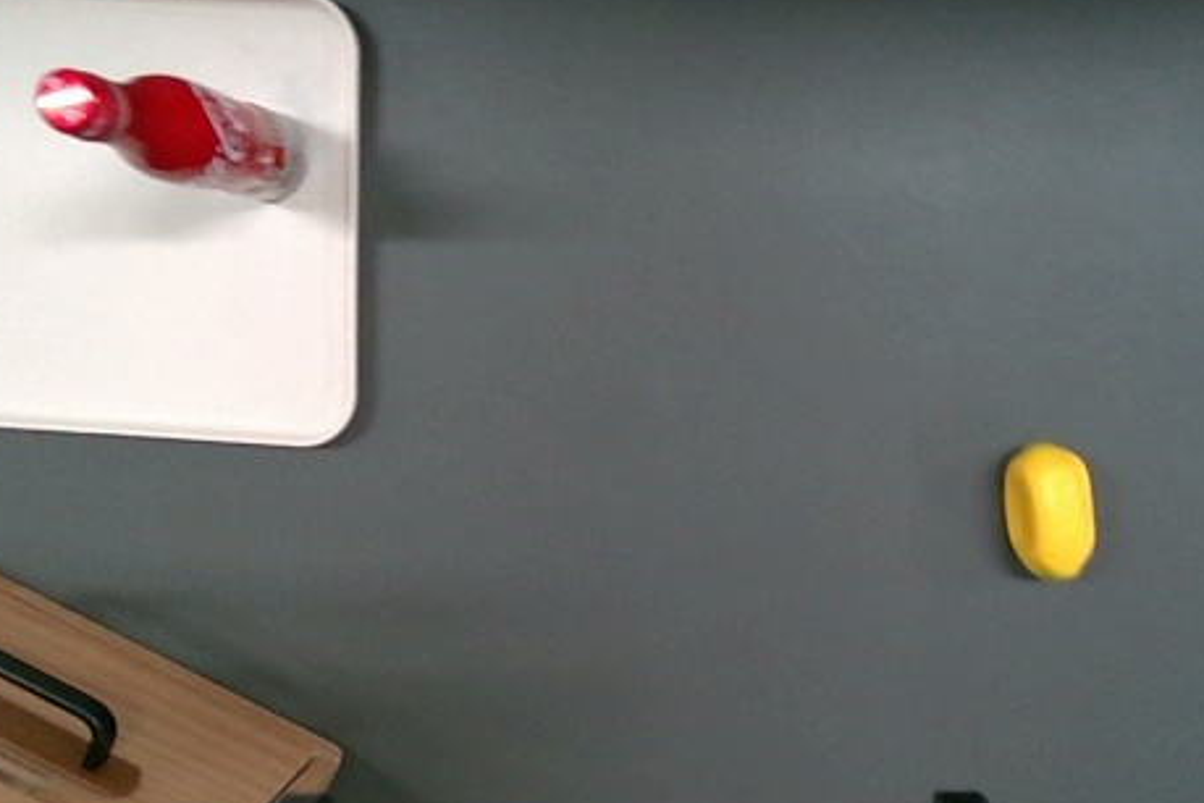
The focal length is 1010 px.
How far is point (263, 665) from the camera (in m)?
0.657
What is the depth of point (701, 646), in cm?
64.8
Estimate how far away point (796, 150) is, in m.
0.596
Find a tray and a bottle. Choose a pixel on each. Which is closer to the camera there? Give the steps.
Tray: pixel (30, 287), depth: about 61.8 cm
Bottle: pixel (169, 124), depth: about 46.9 cm
Compare the depths: 46.9 < 61.8
Closer: bottle
